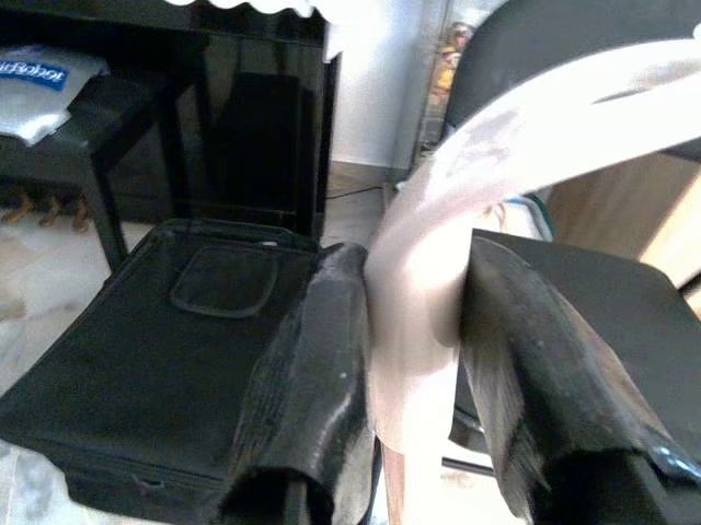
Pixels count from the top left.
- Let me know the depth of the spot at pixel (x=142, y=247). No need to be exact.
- 83 cm
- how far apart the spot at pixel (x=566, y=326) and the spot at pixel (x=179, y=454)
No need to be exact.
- 59 cm
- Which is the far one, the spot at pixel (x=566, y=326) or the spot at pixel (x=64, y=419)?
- the spot at pixel (x=64, y=419)
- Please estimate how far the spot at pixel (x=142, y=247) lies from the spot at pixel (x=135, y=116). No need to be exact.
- 24 cm
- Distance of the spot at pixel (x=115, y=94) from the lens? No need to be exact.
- 74 cm
